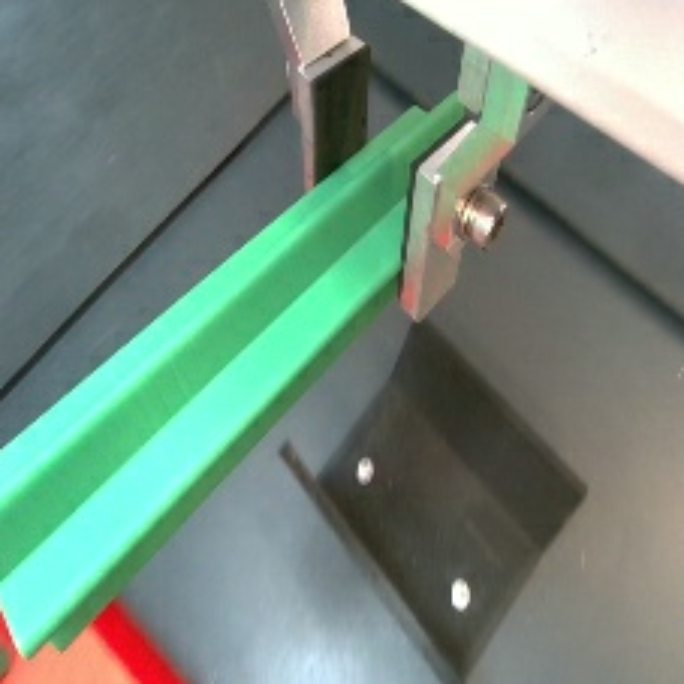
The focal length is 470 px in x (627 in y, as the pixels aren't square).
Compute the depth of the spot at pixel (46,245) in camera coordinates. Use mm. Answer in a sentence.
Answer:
The camera is 352 millimetres from the spot at pixel (46,245).
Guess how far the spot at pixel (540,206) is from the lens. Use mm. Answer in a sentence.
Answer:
It's 344 millimetres away.
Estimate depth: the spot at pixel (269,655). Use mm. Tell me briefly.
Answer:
Approximately 277 millimetres.
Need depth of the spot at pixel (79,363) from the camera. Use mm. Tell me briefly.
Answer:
360 millimetres, roughly.
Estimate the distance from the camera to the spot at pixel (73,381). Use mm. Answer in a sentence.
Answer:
The depth is 356 millimetres.
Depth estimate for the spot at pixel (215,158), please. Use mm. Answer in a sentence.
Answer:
The camera is 393 millimetres from the spot at pixel (215,158).
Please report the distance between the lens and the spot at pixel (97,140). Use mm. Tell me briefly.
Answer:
Estimated at 355 millimetres.
